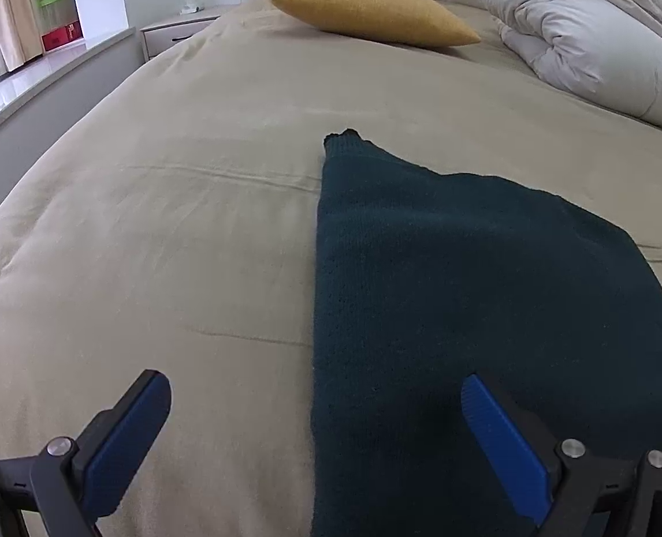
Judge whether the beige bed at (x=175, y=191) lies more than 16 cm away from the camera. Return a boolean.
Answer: True
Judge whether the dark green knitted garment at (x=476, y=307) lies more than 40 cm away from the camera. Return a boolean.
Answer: False
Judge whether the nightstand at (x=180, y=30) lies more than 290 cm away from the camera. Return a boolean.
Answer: False
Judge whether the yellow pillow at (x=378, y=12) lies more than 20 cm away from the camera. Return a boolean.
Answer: True
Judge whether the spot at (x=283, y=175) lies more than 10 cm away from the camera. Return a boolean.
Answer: True
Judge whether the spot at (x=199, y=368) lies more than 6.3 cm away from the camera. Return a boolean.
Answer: True
